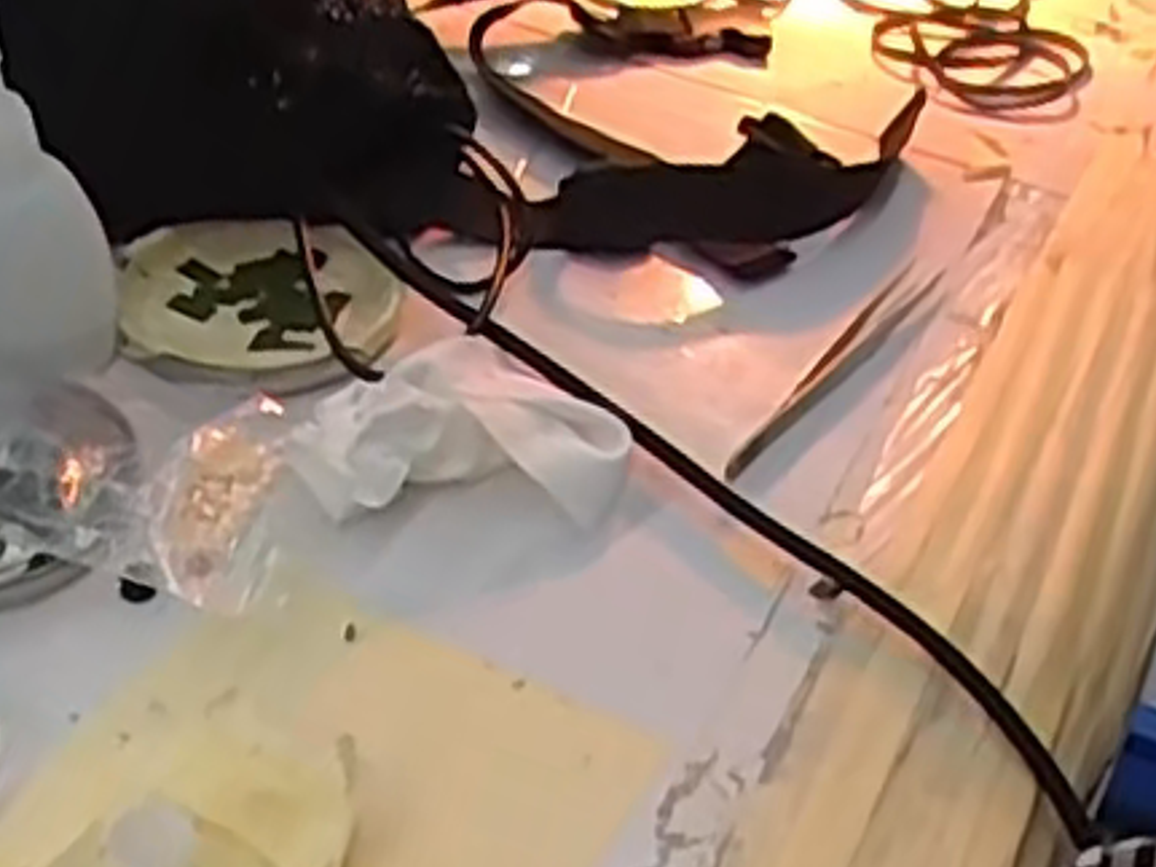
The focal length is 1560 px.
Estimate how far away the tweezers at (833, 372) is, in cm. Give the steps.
Edge pixels: (726, 478), (937, 266)
Physical size across the view ≈ 8.7 cm
Size in pixels = √((937 − 726)² + (478 − 266)²) = 299 px
Distance = focal length × physical size ÷ size in pixels = 1560 × 8.7 ÷ 299 = 45.4 cm
